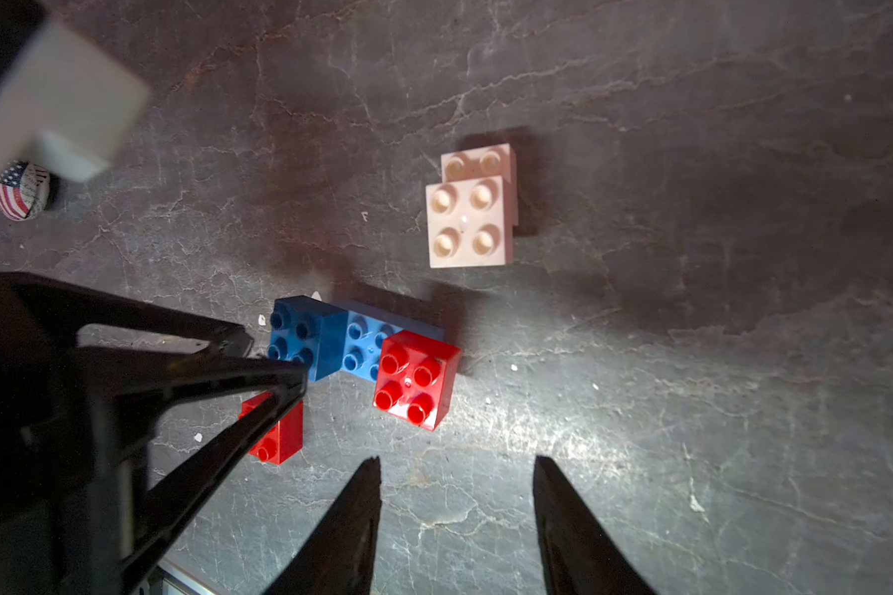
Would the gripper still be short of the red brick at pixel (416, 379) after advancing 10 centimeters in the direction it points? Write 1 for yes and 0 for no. 0
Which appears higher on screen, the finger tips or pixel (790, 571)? the finger tips
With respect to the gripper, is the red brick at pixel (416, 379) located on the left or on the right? left
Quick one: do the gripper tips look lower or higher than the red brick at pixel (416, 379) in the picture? lower
